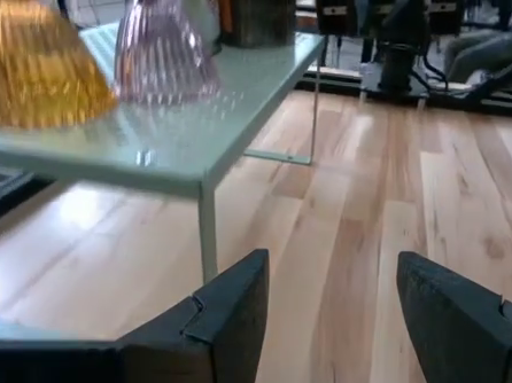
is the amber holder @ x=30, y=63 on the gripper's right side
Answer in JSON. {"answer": false}
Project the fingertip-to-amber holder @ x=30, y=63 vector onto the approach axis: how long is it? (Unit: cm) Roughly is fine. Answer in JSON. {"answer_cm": 10}
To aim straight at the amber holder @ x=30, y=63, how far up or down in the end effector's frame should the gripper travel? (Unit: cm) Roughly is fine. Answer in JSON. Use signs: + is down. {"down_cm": -6}
